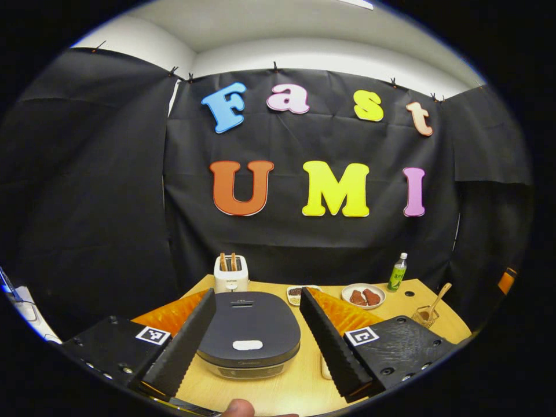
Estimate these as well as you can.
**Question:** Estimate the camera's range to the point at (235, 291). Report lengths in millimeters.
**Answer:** approx. 550 mm

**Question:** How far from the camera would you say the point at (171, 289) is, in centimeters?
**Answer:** approx. 84.6 cm

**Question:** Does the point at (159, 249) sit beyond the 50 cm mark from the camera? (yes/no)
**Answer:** yes

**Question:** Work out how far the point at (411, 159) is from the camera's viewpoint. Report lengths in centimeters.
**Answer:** approx. 75.7 cm

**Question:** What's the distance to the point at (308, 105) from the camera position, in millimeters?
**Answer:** approx. 786 mm

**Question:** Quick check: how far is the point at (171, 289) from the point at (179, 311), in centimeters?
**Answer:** approx. 103.7 cm

